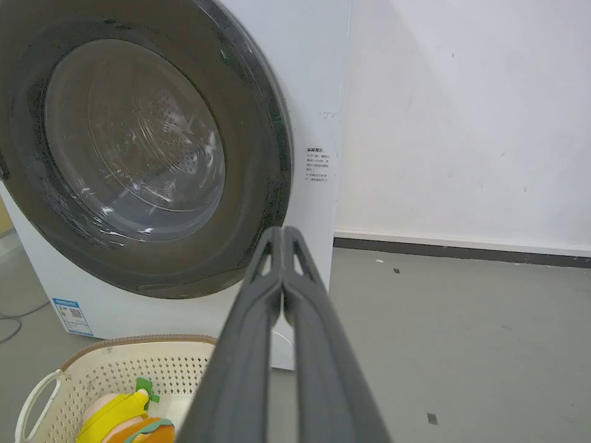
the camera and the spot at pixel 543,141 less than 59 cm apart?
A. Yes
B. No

B. No

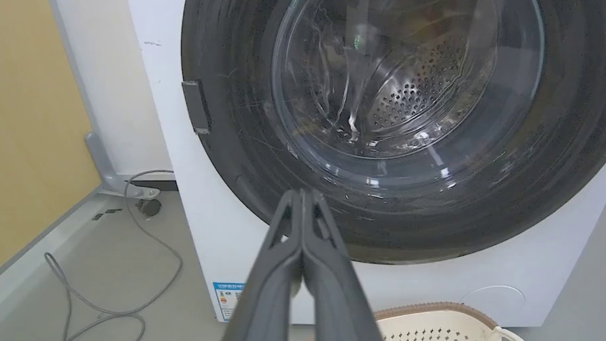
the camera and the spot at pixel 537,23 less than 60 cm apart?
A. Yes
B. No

A. Yes

